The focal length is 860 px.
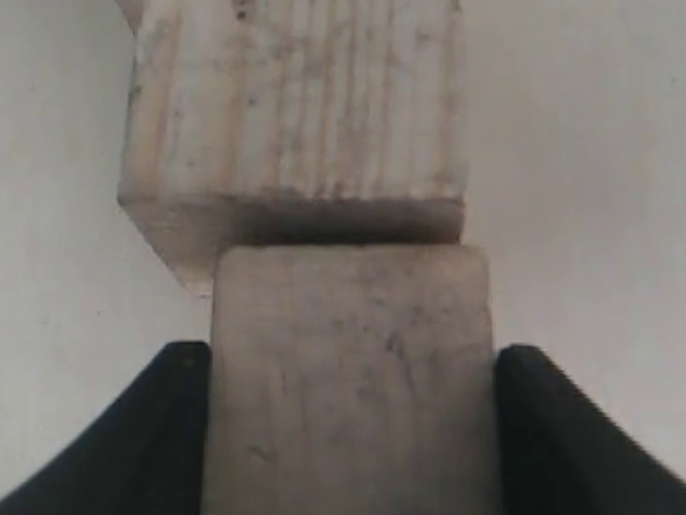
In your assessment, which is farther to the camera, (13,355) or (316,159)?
(13,355)

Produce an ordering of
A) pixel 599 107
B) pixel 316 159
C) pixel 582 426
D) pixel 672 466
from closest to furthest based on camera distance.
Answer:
1. pixel 582 426
2. pixel 316 159
3. pixel 672 466
4. pixel 599 107

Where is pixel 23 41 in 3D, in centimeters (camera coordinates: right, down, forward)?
(-7.1, -4.8, 18.8)

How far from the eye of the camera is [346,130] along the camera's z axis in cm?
11.8

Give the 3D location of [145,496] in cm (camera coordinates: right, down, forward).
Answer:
(-1.9, 2.3, 8.8)

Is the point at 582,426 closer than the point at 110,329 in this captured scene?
Yes

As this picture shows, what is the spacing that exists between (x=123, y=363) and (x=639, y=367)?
9.4 centimetres

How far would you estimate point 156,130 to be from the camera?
0.120 m

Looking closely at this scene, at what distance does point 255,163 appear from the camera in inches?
4.62

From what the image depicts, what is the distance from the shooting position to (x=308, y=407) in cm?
11.3

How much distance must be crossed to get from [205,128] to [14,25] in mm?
94

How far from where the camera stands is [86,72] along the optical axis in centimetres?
18.4

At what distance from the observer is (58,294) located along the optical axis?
0.556 ft

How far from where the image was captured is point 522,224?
0.166 metres

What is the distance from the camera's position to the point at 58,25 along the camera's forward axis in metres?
0.188

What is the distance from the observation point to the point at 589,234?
0.538 feet

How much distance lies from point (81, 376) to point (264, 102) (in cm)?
7.3

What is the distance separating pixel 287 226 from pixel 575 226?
67 millimetres

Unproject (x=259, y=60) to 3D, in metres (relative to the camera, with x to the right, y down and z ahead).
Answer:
(-0.012, -0.028, 0.122)

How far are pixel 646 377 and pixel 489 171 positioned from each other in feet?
0.155

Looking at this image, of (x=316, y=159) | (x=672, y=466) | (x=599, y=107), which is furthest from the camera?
(x=599, y=107)

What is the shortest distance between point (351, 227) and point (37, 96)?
3.73 inches

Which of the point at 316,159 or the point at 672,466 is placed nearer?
the point at 316,159
